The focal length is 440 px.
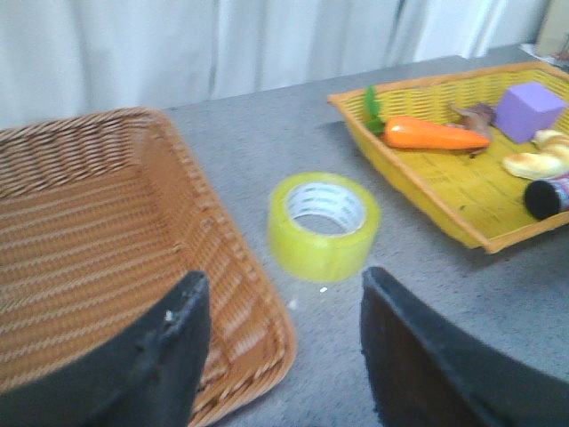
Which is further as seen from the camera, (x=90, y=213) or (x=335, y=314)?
(x=90, y=213)

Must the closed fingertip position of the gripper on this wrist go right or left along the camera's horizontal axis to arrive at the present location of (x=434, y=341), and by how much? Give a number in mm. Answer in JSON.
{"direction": "right", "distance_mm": 26}

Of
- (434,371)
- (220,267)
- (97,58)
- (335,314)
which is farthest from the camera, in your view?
(97,58)

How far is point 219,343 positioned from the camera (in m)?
0.346

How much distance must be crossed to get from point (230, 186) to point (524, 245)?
33.8 centimetres

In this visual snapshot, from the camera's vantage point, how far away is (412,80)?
611 millimetres

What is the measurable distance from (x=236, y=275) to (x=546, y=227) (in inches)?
12.43

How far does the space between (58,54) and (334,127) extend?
36.0cm

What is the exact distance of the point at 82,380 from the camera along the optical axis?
0.205ft

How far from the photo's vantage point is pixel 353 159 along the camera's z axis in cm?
57.5

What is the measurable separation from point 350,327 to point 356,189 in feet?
0.461

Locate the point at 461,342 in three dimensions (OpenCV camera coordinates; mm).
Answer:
(30, 25, 75)

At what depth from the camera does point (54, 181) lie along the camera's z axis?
455 millimetres

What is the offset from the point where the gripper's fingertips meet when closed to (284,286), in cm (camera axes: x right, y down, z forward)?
(-0.1, 5.3, 29.8)

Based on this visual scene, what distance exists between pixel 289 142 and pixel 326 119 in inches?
3.45

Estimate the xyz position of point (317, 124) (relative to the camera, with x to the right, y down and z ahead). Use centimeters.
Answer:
(4.7, -10.1, 63.0)

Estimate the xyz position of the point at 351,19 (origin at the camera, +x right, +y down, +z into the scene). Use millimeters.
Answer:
(104, -275, 688)

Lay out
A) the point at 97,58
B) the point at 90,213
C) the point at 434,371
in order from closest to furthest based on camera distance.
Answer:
the point at 434,371 → the point at 90,213 → the point at 97,58

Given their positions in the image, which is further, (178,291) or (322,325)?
(322,325)

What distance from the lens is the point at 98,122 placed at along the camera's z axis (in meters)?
0.457

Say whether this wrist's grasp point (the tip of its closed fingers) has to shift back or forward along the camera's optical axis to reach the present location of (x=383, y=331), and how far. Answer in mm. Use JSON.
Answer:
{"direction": "back", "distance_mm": 22}

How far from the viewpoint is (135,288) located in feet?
1.235

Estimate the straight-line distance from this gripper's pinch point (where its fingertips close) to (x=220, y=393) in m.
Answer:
0.179

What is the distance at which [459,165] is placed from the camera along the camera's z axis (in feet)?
1.900

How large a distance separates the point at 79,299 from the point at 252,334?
15.2cm

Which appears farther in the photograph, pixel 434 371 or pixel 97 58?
pixel 97 58

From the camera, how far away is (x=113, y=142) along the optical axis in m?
0.475
